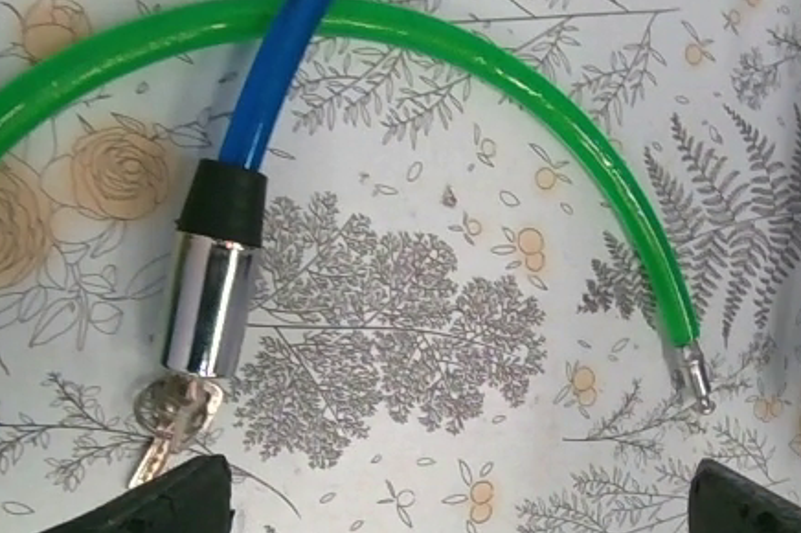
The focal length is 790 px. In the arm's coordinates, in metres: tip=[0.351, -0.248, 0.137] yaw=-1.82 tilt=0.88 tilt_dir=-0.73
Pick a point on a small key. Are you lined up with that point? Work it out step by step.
Small key: at (166, 419)
Spot straight below the gripper: (270, 390)
Error right in the image ≈ -0.032 m
Error up in the image ≈ -0.006 m
Image right, in the arm's axes = (cos(yaw), sin(yaw)) = (cos(-1.82), sin(-1.82)) = (-0.247, -0.969)
Image up, in the arm's axes = (-sin(yaw), cos(yaw)) = (0.969, -0.247)
Move = error right * image right + error up * image up = -0.032 * (-0.247, -0.969) + (-0.006) * (0.969, -0.247) = (0.002, 0.032) m
Target = tip + move = (0.351, -0.248) + (0.002, 0.032) = (0.353, -0.216) m
Length of the move = sqrt(0.002^2 + 0.032^2) = 0.032 m
Lined up (within 0.02 m)? 0.032 >= 0.02, so no
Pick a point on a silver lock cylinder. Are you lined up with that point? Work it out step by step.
Silver lock cylinder: at (206, 304)
Spot straight below the gripper: (270, 390)
Error right in the image ≈ -0.024 m
Error up in the image ≈ 0.030 m
Image right, in the arm's axes = (cos(yaw), sin(yaw)) = (cos(-1.82), sin(-1.82)) = (-0.247, -0.969)
Image up, in the arm's axes = (-sin(yaw), cos(yaw)) = (0.969, -0.247)
Move = error right * image right + error up * image up = -0.024 * (-0.247, -0.969) + 0.030 * (0.969, -0.247) = (0.035, 0.016) m
Target = tip + move = (0.351, -0.248) + (0.035, 0.016) = (0.386, -0.232) m
Length of the move = sqrt(0.035^2 + 0.016^2) = 0.038 m
Lined up (within 0.02 m)? 0.038 >= 0.02, so no
